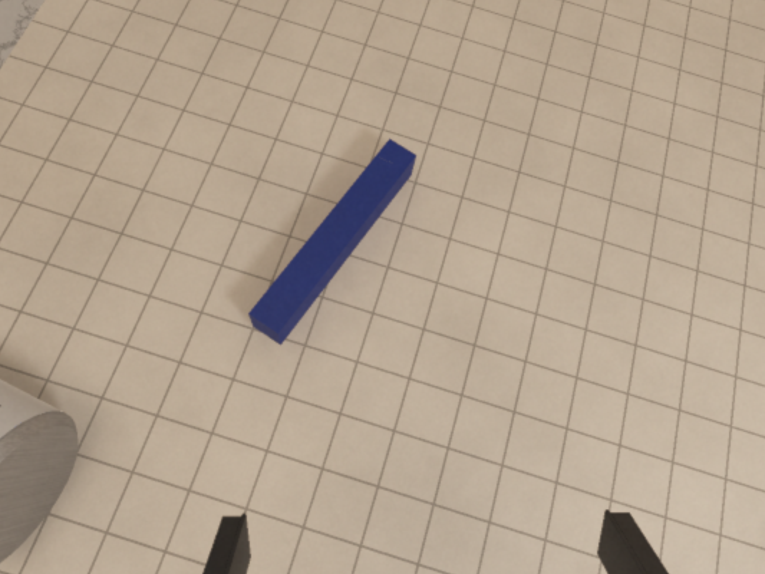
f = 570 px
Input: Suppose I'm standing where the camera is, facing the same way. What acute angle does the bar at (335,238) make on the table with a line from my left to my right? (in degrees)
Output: 57
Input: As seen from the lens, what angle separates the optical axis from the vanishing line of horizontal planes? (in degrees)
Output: 66
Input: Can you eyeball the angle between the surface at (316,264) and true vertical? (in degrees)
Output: 90
